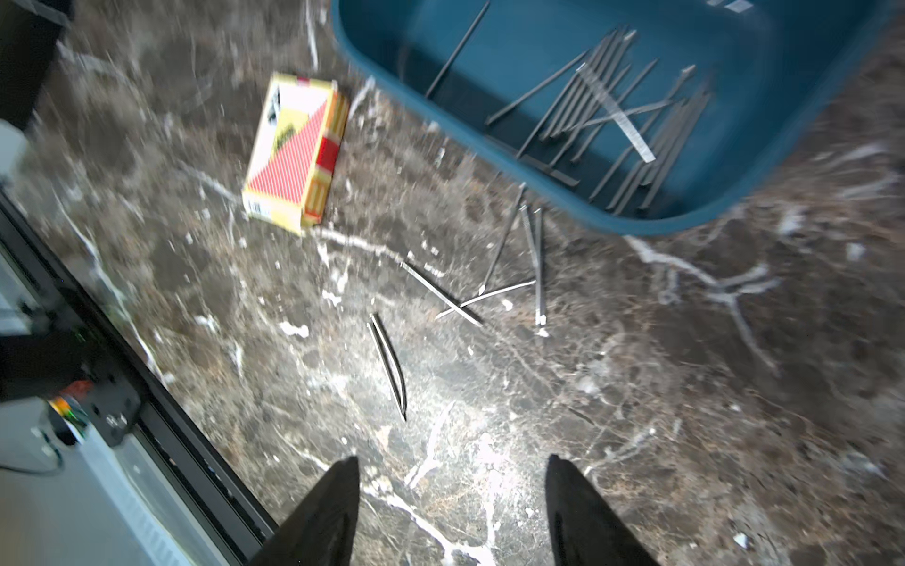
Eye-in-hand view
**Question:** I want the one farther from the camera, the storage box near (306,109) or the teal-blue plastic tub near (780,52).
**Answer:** The storage box.

